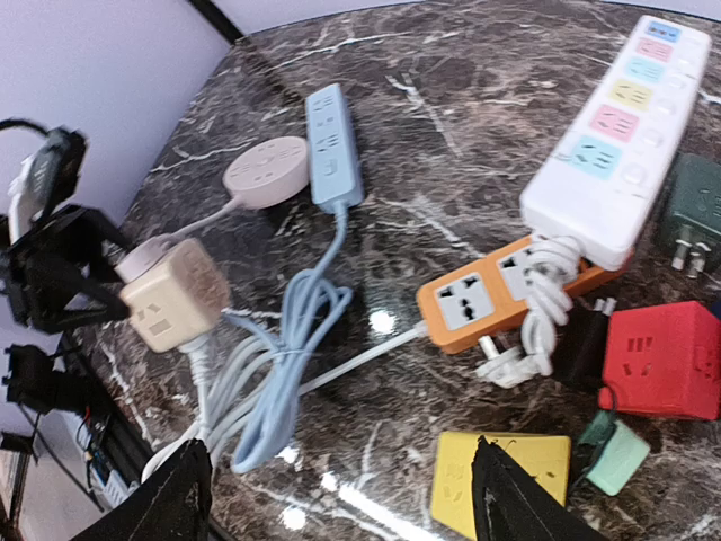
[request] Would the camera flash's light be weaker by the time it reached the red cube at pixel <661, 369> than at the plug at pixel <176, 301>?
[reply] no
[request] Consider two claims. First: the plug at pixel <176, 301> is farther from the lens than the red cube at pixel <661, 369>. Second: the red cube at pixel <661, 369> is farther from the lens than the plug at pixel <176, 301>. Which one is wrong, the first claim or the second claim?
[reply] the second claim
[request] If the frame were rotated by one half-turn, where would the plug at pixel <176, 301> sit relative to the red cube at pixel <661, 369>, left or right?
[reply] right
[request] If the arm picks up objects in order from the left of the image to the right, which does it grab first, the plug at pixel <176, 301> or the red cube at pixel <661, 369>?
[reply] the plug
